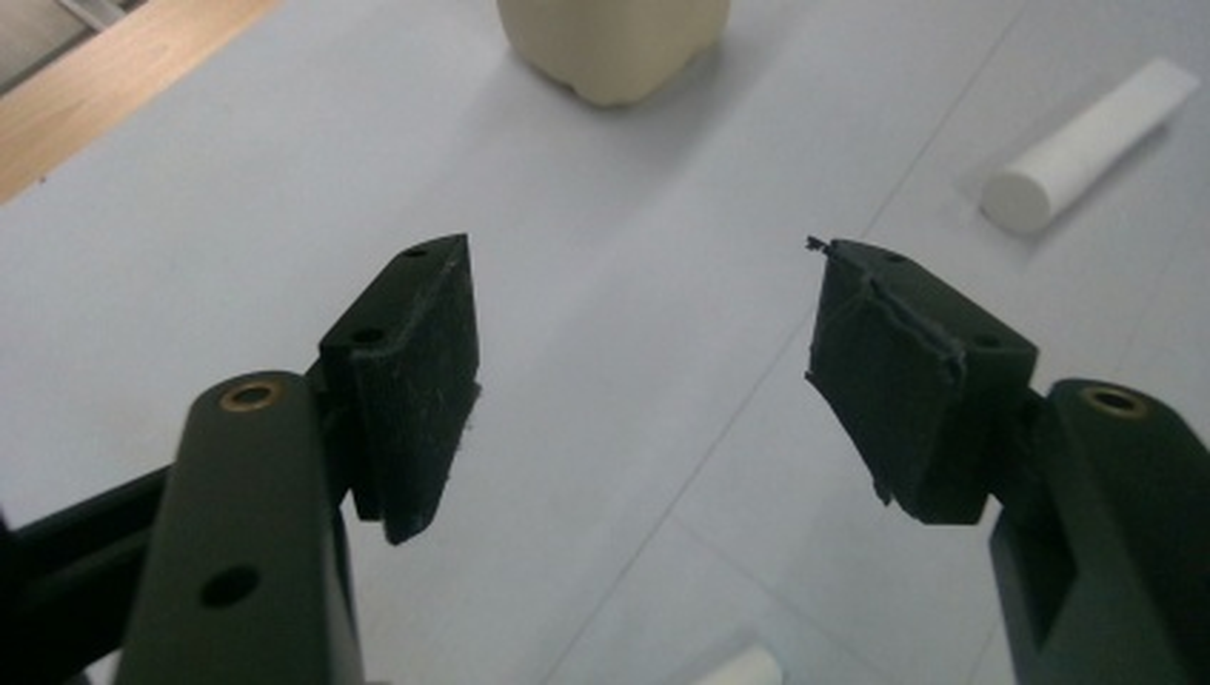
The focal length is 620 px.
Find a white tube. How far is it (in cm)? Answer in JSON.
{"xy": [1043, 181], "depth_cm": 20.8}
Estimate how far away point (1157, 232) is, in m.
0.224
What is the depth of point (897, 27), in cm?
27.5
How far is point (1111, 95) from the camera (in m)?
0.226
